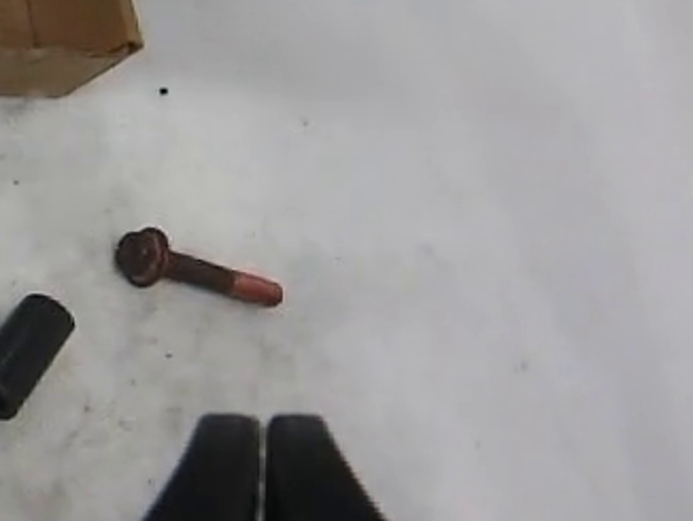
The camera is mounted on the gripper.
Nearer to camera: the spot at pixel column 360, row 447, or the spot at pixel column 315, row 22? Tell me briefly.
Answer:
Looks like the spot at pixel column 360, row 447.
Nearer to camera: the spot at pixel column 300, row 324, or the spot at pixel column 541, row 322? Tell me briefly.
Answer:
Looks like the spot at pixel column 300, row 324.
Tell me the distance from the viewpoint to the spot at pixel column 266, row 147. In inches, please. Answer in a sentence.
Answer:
That's 16.8 in.
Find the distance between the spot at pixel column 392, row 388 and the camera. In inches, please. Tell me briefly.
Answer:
About 17.1 in.
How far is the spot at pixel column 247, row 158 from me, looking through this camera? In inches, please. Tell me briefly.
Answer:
Around 16.3 in.
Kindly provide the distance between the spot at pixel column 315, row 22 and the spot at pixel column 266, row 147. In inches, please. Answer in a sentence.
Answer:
That's roughly 3.5 in.
